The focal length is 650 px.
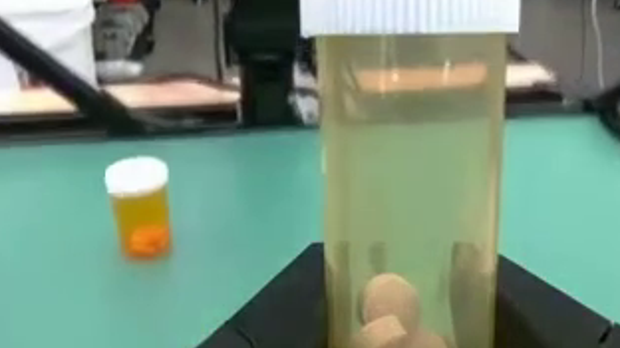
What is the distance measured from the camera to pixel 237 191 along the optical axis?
0.576 m

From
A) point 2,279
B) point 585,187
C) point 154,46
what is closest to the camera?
point 2,279

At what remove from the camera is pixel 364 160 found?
0.073m

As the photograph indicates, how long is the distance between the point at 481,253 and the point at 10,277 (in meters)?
0.467

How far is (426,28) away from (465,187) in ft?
0.062

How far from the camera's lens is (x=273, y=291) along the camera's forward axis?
0.279ft

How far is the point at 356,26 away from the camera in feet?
0.228

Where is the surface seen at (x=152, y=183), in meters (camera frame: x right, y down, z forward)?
(-0.117, 0.007, 0.483)

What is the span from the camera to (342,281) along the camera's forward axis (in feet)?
0.263

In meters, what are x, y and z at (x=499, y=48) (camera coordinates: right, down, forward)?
(0.022, -0.014, 0.072)

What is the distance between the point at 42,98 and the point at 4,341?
1.209ft

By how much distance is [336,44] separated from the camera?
0.072 m

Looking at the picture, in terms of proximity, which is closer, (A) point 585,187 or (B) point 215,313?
(B) point 215,313

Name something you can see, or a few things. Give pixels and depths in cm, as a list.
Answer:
- bottle (410, 225): 7.4 cm

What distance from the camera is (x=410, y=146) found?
0.234 ft

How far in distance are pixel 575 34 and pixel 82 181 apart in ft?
11.947

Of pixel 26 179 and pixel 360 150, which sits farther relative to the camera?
pixel 26 179

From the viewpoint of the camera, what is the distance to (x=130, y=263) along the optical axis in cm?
49.0
